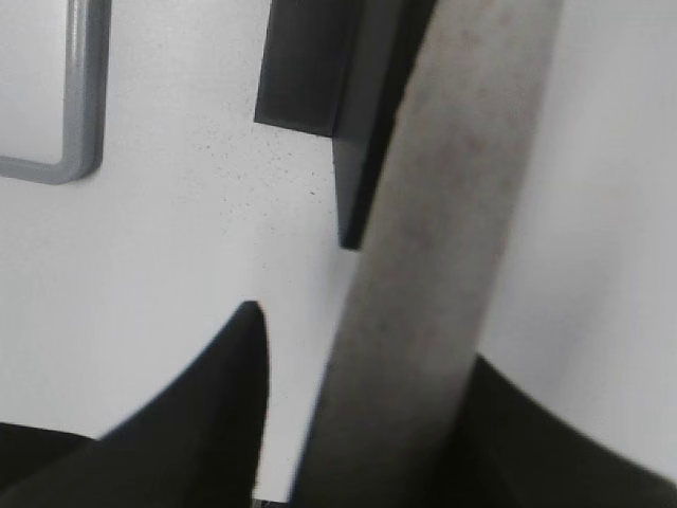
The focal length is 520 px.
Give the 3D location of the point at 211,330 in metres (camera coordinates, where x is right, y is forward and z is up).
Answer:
(-0.056, 0.223, -0.041)

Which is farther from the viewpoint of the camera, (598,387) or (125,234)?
(598,387)

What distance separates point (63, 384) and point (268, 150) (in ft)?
0.461

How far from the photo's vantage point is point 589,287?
0.221 meters

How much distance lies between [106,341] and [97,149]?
83 mm

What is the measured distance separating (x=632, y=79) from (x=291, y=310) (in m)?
0.158

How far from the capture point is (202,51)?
0.183 metres

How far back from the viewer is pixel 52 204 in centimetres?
20.1

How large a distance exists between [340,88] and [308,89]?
1.1 cm

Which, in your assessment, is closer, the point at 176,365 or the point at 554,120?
the point at 554,120

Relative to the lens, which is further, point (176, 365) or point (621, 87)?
point (176, 365)

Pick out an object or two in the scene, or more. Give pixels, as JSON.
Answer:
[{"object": "pale handle", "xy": [444, 212]}]

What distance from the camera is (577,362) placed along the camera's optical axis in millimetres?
235

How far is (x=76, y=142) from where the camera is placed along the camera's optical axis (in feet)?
0.614

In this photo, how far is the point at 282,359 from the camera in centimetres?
23.0

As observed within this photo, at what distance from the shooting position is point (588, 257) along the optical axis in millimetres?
216

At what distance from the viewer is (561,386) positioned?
0.240 m

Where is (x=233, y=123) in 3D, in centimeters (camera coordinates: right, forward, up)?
(-4.0, 19.2, 4.1)
